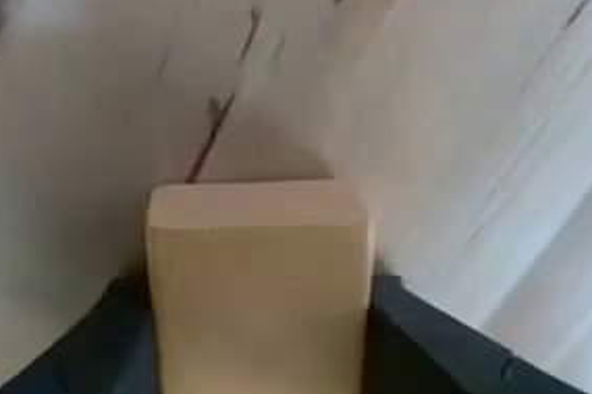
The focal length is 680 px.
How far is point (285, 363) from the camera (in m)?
0.09
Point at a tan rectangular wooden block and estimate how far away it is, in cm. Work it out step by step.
Location: (260, 247)
Edges: (160, 367), (360, 367)
Apparent size = 360 − 160 = 200 px
Physical size ≈ 2.5 cm
Depth = focal length × physical size ÷ apparent size = 680 × 2.5 ÷ 200 = 8.5 cm
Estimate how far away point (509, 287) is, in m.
0.10
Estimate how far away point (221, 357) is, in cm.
8.6
